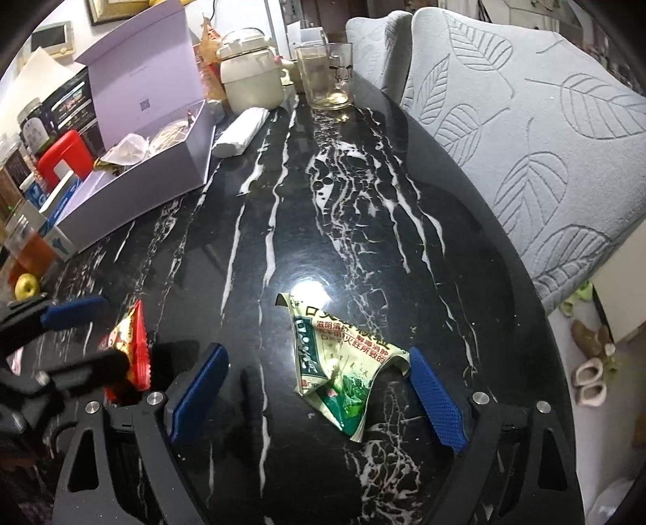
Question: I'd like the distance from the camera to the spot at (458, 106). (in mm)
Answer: 245 mm

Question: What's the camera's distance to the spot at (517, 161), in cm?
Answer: 17.7 cm

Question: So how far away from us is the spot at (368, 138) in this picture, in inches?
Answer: 9.9 in

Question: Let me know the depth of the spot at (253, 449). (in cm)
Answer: 10.0 cm

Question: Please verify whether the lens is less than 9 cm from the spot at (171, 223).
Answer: no

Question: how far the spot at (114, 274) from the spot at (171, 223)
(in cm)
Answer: 8.1 cm

